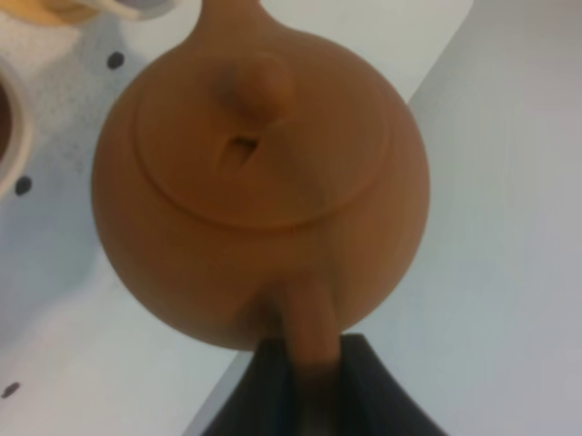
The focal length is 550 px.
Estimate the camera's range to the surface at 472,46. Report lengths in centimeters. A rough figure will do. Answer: 56
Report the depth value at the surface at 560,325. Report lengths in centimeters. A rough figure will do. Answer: 48
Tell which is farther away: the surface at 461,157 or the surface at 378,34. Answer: surface at 461,157
